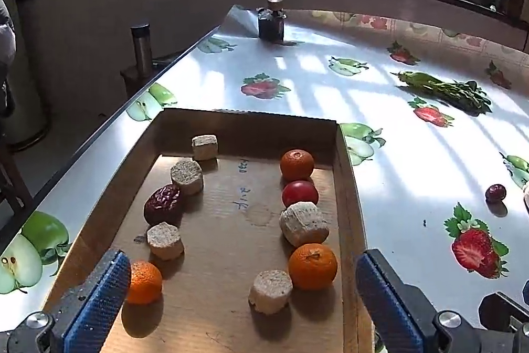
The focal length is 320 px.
Input: If the aim is to nudge the wrinkled dark red date so it ends up further from the red round fruit @ 302,189, should the gripper contact the wrinkled dark red date on its right or left side from the camera's perspective?
Options: left | right
Output: right
Input: To shift the view from the wrinkled dark red date toward the pale cut cylinder @ 270,294, should the camera pan left or right?
Options: right | left
Output: right
Input: If a printer prints this photo starting from its top edge, which of the pale cut cylinder @ 270,294 or the wrinkled dark red date gets printed first?
Options: the wrinkled dark red date | the pale cut cylinder
Output: the wrinkled dark red date
